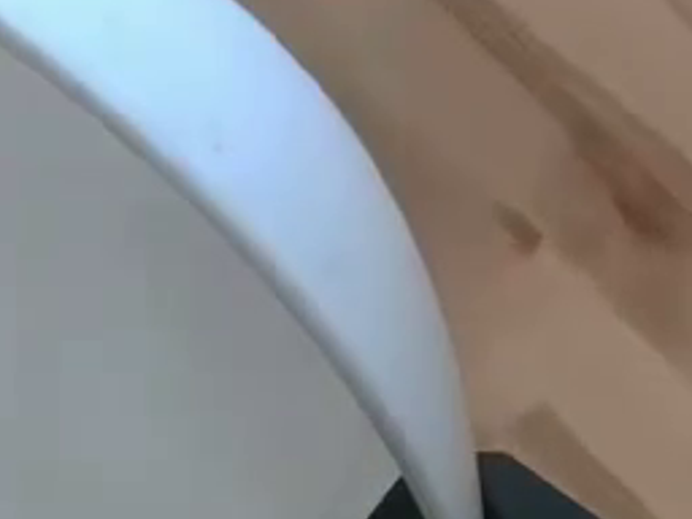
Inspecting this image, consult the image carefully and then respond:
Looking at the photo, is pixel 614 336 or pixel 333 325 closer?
pixel 333 325

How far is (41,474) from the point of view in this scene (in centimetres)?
13.8

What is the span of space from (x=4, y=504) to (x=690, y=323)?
0.844 ft

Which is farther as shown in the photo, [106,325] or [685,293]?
[685,293]

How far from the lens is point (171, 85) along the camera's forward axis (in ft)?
0.241

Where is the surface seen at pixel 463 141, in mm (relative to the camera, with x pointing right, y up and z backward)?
(45, 44, -339)

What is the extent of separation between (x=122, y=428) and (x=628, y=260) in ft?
0.784

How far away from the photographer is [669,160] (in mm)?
318

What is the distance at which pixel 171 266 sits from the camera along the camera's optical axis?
0.121 m

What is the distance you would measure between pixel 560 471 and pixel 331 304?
293mm

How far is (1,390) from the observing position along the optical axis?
13.5 cm

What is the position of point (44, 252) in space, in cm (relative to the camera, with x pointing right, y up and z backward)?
(-4.1, 0.1, -12.6)

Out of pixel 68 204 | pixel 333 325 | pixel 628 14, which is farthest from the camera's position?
pixel 628 14

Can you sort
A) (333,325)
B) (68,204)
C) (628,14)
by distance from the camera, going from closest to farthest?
(333,325) → (68,204) → (628,14)

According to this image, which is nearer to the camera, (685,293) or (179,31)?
(179,31)

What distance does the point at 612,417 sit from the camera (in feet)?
1.094

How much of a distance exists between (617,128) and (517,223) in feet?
0.163

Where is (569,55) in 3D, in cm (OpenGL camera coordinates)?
(8.1, 7.3, -32.4)

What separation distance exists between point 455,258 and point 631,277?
0.220 ft

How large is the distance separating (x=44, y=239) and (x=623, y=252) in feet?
0.812

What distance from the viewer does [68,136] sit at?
117 mm

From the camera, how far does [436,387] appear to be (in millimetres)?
86

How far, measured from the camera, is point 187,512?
0.131 meters
